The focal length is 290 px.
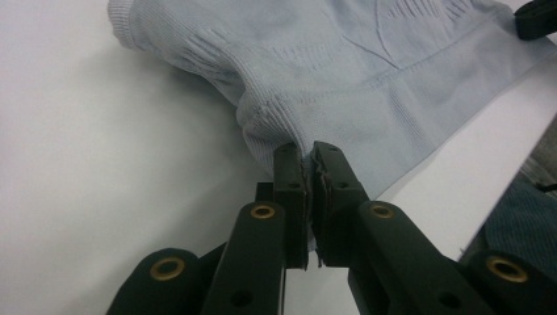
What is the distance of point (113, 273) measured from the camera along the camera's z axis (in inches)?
4.74

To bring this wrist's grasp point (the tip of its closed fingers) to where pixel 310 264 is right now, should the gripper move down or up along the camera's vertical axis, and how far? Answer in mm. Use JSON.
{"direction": "down", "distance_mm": 46}

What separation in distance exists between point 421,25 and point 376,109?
107 millimetres

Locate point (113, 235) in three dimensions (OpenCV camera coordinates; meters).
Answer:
(-0.074, 0.035, 0.127)

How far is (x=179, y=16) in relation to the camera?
119 millimetres

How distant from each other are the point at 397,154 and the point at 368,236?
0.412 feet

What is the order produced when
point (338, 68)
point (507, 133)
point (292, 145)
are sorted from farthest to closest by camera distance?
point (507, 133)
point (338, 68)
point (292, 145)

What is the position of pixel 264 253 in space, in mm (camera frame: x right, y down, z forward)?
(-3, 20, 58)

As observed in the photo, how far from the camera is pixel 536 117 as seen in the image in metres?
0.234

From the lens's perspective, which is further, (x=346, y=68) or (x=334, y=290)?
(x=346, y=68)

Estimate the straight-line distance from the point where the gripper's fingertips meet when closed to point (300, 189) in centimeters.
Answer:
3.3

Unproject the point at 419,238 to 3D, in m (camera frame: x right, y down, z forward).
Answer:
(0.031, 0.018, 0.063)

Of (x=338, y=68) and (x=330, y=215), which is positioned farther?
(x=338, y=68)

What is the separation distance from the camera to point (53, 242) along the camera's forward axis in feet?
0.395

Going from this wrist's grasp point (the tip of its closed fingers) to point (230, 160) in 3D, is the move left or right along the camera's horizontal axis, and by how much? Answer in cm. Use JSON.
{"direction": "left", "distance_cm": 3.6}

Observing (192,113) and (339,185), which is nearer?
(339,185)

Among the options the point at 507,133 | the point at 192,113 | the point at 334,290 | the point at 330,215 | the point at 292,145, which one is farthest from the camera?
the point at 507,133

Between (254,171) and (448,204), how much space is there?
123mm

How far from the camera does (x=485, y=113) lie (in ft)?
0.728

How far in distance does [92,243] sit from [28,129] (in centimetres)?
6.9

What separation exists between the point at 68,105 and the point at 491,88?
0.986 feet

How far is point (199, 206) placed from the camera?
141mm

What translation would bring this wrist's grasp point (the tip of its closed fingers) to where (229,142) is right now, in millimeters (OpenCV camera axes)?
(-37, -16, 47)

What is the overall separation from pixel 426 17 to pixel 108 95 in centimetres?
24.7

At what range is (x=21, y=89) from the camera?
5.81 inches

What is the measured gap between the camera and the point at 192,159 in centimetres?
15.1

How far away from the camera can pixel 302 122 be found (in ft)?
0.410
